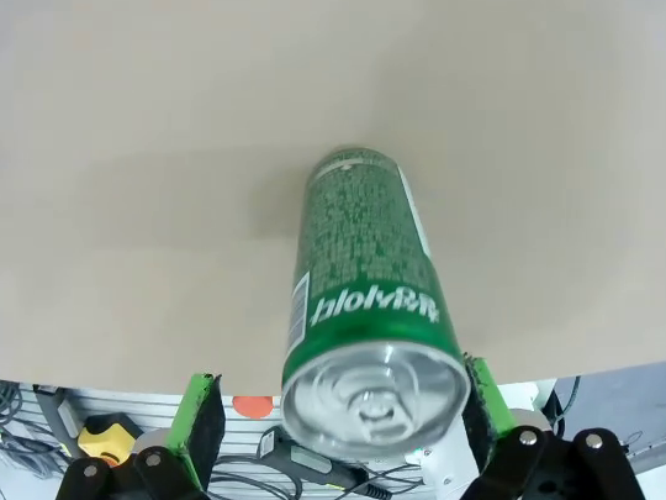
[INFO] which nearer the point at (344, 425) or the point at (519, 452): the point at (519, 452)
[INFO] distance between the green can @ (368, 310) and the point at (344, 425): 3.5 cm
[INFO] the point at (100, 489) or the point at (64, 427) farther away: the point at (64, 427)
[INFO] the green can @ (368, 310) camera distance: 11.0 cm
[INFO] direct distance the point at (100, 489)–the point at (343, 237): 10.1 cm
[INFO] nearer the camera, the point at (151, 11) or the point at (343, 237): the point at (343, 237)
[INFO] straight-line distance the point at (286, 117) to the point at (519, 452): 17.3 cm
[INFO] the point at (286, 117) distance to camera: 20.6 cm
